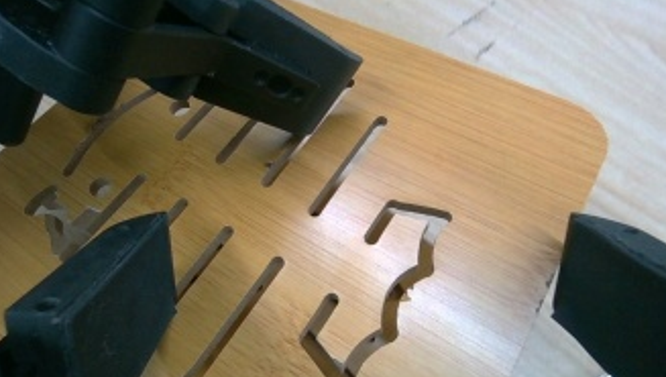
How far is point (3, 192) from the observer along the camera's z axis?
10.3 cm

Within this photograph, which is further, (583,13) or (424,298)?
(583,13)

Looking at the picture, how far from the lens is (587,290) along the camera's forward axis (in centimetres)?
8.0

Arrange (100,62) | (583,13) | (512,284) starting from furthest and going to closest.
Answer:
(583,13)
(512,284)
(100,62)

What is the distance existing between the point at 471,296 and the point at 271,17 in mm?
68

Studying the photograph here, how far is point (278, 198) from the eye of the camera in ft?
0.319

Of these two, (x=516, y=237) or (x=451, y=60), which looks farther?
(x=451, y=60)

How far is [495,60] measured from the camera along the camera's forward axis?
0.237 m

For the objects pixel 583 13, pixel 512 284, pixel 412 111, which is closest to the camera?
pixel 512 284

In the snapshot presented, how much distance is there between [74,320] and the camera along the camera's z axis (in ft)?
0.177

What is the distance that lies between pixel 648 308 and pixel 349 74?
7.5cm

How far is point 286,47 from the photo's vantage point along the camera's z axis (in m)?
0.096

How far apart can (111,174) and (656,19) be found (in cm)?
29.3

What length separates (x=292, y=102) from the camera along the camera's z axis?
0.102 m

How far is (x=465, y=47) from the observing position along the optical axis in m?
0.242

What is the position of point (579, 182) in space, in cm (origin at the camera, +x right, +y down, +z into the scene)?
(5.2, -0.1, 9.3)

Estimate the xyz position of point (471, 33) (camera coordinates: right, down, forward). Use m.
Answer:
(0.077, -0.086, 0.249)

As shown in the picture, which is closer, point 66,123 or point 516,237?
point 516,237

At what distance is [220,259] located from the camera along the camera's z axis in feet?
0.301

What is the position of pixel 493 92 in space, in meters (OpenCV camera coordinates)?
(0.038, -0.023, 0.106)

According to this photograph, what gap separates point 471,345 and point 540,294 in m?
0.017

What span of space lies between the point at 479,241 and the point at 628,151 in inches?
6.31

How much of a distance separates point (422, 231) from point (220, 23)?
55mm
